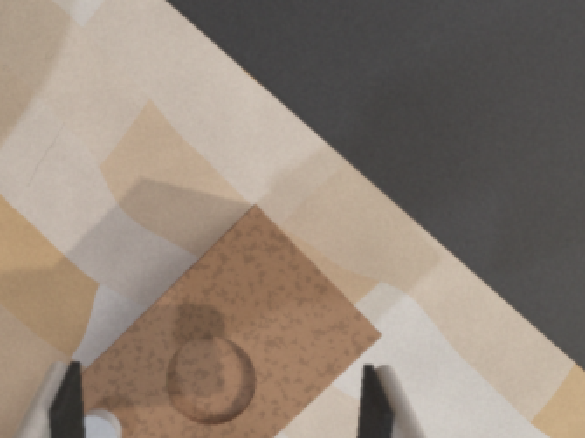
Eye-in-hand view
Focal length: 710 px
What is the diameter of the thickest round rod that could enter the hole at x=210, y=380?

2 centimetres.

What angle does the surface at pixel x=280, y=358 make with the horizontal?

0°.

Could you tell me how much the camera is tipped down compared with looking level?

86°.

